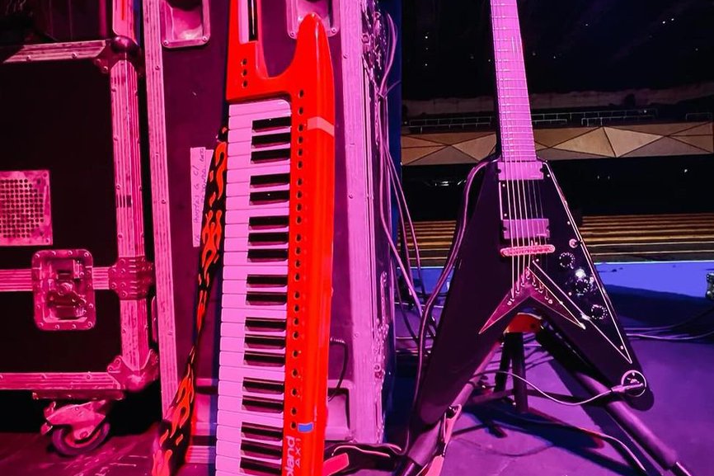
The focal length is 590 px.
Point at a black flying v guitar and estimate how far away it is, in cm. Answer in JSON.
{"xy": [519, 244], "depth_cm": 112.8}
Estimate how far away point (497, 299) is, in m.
1.11
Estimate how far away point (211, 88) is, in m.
1.18
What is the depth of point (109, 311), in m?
1.25
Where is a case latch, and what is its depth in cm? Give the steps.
Position in the image: (63, 289)
Edges: (59, 249), (66, 330)
Apparent size = sqrt((66 - 59)^2 + (330 - 249)^2) = 81 px
Real size: about 17.3 cm
Distance from the camera = focal length * real size / apparent size = 590 * 17.3 / 81 = 126.0 cm
